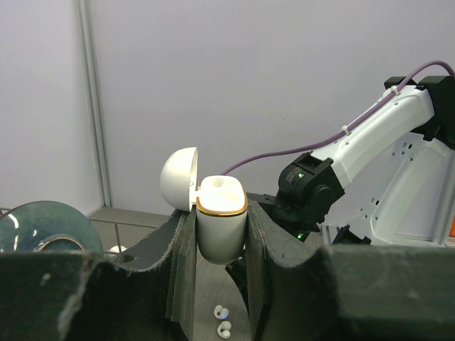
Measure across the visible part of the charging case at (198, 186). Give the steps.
Actual size ≈ 5.3 cm
Opposite edges: (175, 152), (242, 249)
Size in the image = sqrt((242 - 175)^2 + (249 - 152)^2) = 118 px
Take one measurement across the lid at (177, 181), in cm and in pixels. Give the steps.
Actual size ≈ 2.7 cm
Opposite edges: (176, 208), (179, 150)
Size in the image = sqrt((179 - 176)^2 + (208 - 150)^2) = 58 px
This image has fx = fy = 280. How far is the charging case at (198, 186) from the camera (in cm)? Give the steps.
Depth = focal length * actual size / size in the image = 280 * 5.3 / 118 = 12.6 cm
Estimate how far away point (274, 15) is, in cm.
69.4
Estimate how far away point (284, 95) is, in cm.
74.3
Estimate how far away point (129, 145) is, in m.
0.899
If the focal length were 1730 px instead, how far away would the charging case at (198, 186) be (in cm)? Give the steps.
Depth = focal length * actual size / size in the image = 1730 * 5.3 / 118 = 77.7 cm
